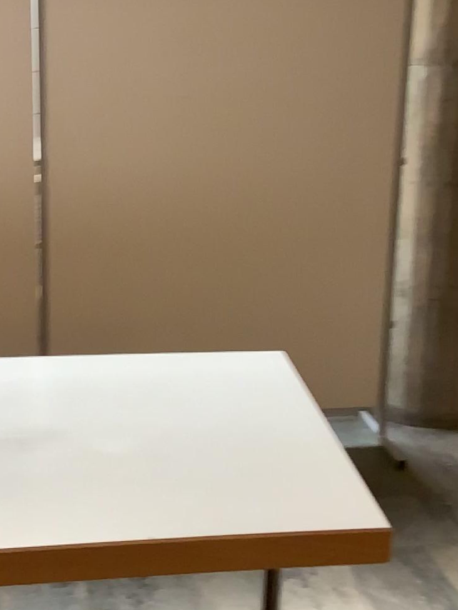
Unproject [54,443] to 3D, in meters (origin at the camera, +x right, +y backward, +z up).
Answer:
(-0.33, -1.94, -0.26)

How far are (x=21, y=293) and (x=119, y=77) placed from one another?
0.78 metres

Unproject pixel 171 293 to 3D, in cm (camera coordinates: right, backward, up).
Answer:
(-20, -341, 4)

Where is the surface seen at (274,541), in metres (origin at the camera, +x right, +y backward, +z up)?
(0.07, -1.69, -0.39)

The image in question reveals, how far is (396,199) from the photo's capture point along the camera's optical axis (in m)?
3.55

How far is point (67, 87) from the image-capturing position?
313cm

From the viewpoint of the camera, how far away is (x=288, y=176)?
11.0 feet

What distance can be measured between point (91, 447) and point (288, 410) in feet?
1.48

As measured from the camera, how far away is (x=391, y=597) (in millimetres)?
2768

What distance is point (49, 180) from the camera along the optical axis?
3.21 metres

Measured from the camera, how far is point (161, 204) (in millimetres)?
3310

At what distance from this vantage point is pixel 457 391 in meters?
3.85

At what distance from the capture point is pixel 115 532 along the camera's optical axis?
164 centimetres

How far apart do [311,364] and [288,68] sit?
105 centimetres

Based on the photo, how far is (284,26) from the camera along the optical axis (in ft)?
10.5
